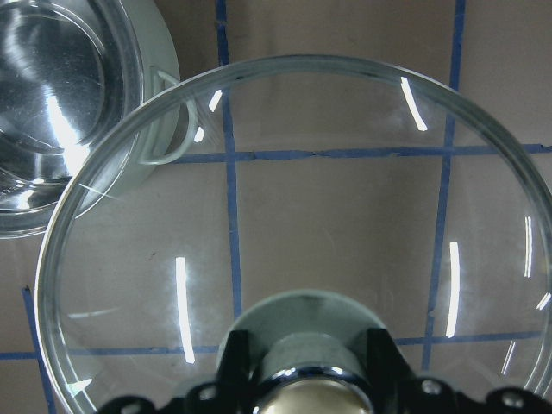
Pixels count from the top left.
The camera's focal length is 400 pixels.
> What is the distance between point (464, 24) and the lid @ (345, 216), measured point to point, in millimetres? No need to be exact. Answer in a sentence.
The vector from point (464, 24) to the lid @ (345, 216) has a length of 229 mm.
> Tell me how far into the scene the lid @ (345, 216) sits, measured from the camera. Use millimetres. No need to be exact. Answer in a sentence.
The z-distance from the camera to the lid @ (345, 216) is 455 mm.
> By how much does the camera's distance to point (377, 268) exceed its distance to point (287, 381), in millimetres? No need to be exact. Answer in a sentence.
From the camera, point (377, 268) is more distant than point (287, 381) by 356 mm.
